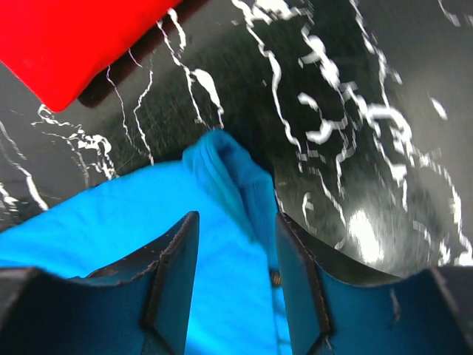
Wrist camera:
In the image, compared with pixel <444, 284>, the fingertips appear higher.
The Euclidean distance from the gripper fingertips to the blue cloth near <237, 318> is 4.8in.
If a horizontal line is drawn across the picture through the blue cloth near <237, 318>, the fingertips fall above it.
